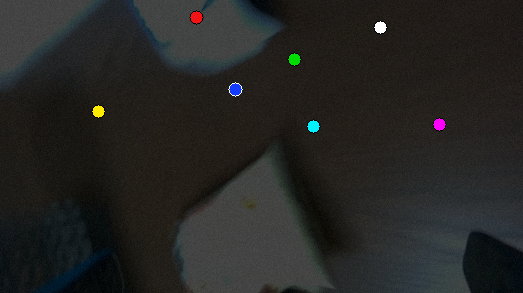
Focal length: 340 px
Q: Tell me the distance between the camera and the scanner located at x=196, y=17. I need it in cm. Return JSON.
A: {"estimate_cm": 26.0}
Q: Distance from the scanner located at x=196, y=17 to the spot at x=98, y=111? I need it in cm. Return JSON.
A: {"estimate_cm": 35.9}
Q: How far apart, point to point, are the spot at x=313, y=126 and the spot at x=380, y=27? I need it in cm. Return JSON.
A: {"estimate_cm": 9.6}
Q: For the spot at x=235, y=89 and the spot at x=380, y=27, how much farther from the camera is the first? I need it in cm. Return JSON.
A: {"estimate_cm": 10.4}
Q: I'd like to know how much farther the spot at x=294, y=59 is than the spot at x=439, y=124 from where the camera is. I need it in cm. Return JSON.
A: {"estimate_cm": 6.6}
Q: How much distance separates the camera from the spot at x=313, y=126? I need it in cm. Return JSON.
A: {"estimate_cm": 29.1}
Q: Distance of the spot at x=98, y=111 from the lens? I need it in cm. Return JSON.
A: {"estimate_cm": 55.0}
